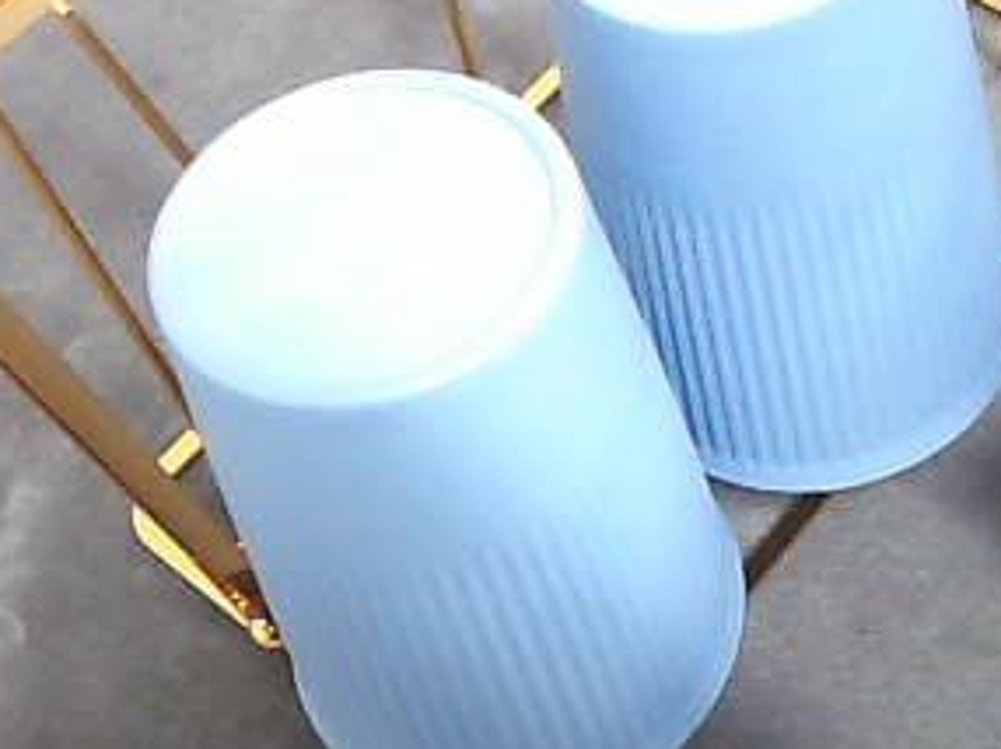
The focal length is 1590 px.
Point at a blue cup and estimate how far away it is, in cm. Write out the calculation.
Pixel: (495, 551)
Edges: (244, 532), (657, 358)
Size in the image = √((657 − 244)² + (532 − 358)²) = 448 px
Actual size ≈ 6.3 cm
Distance = focal length × actual size / size in the image = 1590 × 6.3 / 448 = 22.4 cm
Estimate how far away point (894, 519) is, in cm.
33.6
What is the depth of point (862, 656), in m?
0.322
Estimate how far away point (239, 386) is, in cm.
19.5
